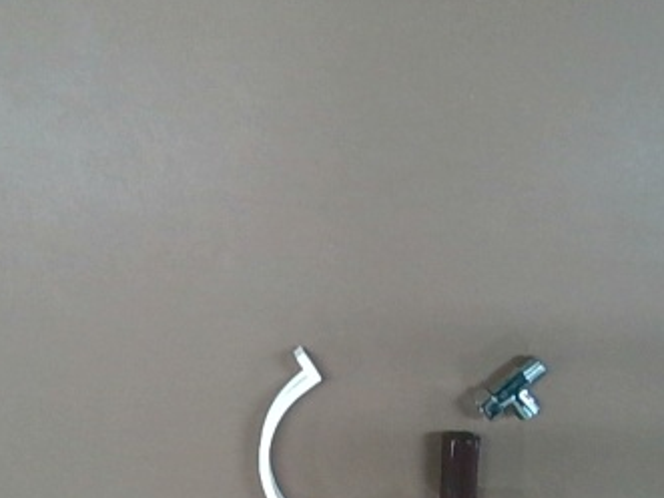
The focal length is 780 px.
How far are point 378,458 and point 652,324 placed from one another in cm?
24.1

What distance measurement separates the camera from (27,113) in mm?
603

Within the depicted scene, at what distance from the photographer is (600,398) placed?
0.635 meters

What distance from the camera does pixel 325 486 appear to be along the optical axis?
2.052 feet

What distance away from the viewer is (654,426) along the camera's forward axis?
638 mm

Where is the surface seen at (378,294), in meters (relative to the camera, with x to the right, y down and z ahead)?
(0.035, 0.037, 0.623)

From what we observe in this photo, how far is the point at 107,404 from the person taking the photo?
61.4 cm

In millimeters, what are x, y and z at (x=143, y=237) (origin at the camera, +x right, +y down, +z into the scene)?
(-150, -9, 611)

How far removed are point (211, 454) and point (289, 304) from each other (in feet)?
0.459

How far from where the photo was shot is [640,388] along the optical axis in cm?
63.6

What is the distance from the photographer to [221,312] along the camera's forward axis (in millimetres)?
617

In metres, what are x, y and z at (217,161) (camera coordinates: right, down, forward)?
(-0.090, -0.067, 0.613)

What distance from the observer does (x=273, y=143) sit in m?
0.615

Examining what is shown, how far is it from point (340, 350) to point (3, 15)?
1.216 feet

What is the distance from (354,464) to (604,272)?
0.250 m

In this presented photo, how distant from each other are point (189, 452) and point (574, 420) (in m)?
0.313

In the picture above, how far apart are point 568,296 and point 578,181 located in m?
0.089

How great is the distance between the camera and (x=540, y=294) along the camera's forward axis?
0.630 metres
